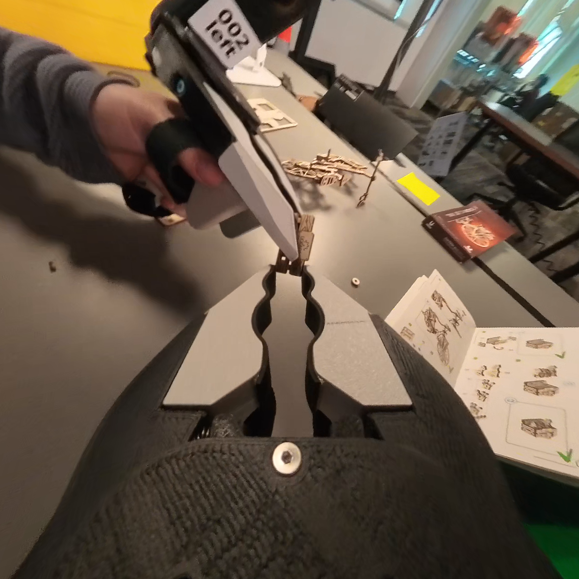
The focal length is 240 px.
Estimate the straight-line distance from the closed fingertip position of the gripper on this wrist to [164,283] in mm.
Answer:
109

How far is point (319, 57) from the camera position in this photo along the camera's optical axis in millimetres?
3115

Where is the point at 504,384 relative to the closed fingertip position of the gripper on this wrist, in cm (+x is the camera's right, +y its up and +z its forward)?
(19.0, -9.7, 6.1)

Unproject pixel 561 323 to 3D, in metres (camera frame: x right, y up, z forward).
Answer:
(0.428, -0.053, 0.381)

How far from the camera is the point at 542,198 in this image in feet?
6.731

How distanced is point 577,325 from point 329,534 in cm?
57.9

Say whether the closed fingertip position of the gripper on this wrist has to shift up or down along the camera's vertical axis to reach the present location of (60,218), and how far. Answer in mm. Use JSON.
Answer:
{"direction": "up", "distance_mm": 43}

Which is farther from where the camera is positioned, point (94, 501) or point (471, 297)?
point (471, 297)

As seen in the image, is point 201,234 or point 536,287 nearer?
point 201,234

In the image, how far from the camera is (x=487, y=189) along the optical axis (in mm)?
3062

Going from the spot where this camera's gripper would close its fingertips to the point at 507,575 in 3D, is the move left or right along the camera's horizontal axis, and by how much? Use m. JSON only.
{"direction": "right", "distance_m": 0.033}

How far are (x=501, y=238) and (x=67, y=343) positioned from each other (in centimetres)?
61.2

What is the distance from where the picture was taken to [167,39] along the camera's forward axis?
0.388 ft

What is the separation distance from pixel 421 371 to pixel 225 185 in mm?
130

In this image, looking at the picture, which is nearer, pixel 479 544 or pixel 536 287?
pixel 479 544

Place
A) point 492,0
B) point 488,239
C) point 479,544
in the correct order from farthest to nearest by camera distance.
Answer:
point 492,0, point 488,239, point 479,544

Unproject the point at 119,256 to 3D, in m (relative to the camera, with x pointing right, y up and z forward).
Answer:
(-0.136, 0.027, 0.195)

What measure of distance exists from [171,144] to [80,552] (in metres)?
0.154

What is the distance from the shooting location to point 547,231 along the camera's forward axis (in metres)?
2.968

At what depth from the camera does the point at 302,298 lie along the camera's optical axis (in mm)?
235

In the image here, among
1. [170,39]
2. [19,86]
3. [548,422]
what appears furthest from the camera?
[548,422]

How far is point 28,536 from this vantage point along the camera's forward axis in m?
0.107

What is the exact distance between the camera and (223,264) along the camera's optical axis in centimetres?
22.5

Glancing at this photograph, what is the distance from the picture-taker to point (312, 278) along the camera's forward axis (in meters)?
0.118

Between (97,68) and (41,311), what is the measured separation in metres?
0.380

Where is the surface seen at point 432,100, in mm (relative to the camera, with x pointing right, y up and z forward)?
(2670, 3526, 4533)

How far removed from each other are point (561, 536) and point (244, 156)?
0.291m
